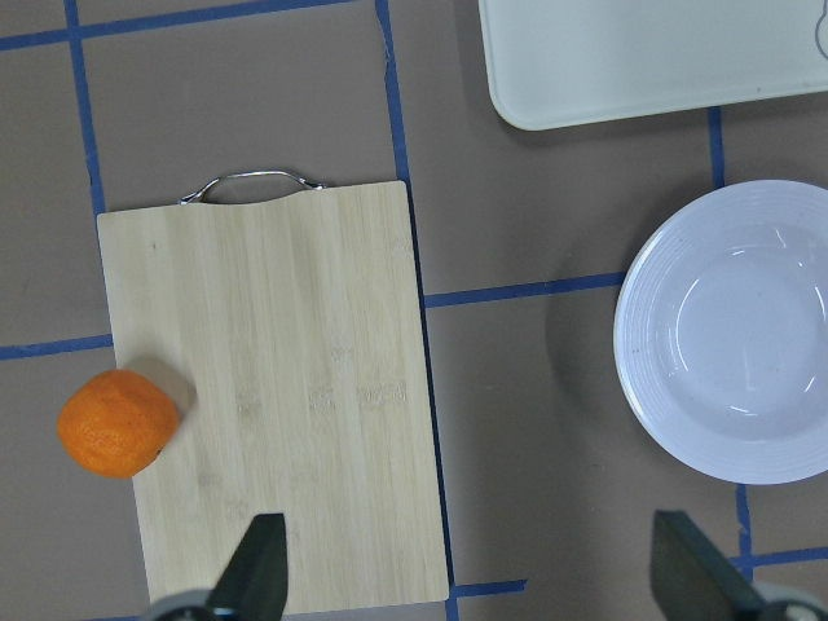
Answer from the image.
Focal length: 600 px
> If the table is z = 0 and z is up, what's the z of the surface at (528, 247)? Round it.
0 centimetres
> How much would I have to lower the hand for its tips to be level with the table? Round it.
32 centimetres
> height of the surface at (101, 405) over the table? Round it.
7 centimetres
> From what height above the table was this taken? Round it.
47 centimetres
